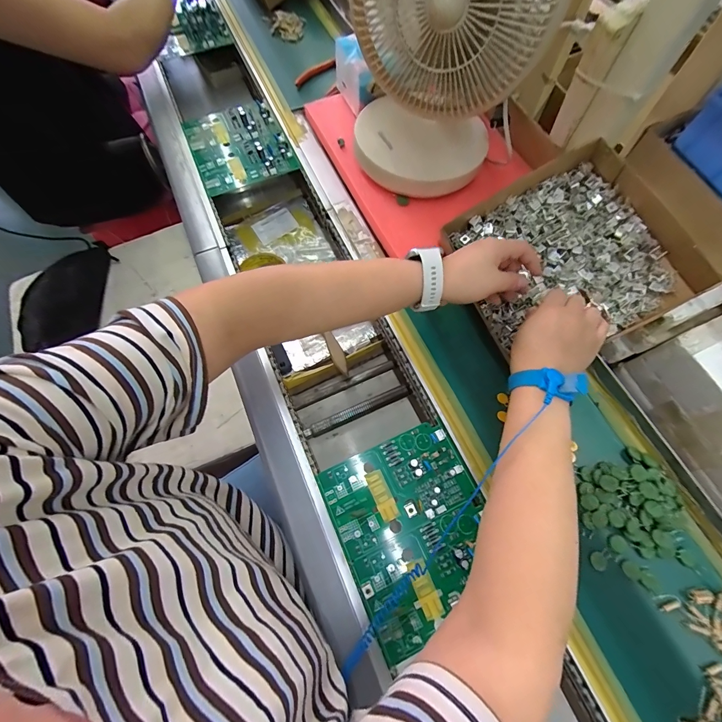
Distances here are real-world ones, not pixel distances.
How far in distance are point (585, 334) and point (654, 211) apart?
0.189 m

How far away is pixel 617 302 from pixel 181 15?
1.020 meters

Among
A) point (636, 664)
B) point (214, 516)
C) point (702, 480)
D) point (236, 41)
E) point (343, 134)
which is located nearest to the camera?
point (214, 516)

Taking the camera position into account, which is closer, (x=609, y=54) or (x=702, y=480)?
(x=609, y=54)

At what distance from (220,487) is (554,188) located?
530 mm

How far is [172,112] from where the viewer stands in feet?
2.067

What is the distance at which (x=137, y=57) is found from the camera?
56.5 cm

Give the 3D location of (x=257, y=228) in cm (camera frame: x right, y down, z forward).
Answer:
(-18.8, -24.2, 62.3)

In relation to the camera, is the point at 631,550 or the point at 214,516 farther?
the point at 631,550

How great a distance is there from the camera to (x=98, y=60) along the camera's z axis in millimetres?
546

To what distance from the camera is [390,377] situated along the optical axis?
0.549m

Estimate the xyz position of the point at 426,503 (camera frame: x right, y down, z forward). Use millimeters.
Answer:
(73, 159, 382)

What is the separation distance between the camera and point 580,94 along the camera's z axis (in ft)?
1.372

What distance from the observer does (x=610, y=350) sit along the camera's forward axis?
458 mm

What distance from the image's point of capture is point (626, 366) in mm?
473

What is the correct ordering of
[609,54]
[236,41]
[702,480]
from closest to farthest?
[609,54]
[702,480]
[236,41]

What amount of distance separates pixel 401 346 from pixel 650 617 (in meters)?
0.374

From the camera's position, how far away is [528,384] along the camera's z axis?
326mm

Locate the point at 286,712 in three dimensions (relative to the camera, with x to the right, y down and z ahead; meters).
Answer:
(-0.046, 0.220, 0.214)

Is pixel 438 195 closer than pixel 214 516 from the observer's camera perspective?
No

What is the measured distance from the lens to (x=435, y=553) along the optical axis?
0.365 meters

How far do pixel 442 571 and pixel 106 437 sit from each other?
1.099 ft

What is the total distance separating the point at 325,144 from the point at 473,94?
0.237 meters
